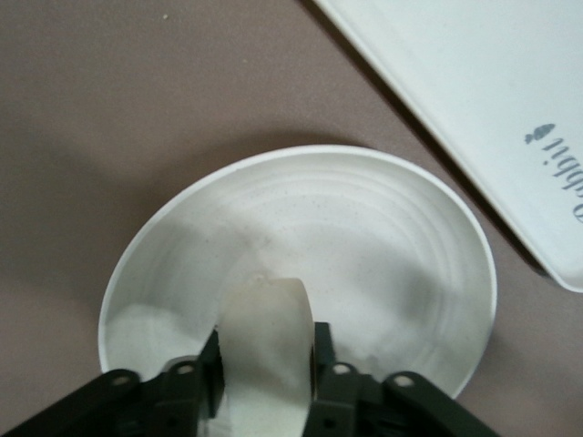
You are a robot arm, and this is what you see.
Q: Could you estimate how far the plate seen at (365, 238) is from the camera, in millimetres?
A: 183
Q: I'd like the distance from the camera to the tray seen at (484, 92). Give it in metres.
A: 0.167
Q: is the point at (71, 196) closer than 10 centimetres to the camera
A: nope
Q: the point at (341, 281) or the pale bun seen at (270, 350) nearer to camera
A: pale bun seen at (270, 350)
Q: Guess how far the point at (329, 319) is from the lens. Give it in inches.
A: 7.7
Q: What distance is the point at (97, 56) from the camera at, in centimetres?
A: 13.9
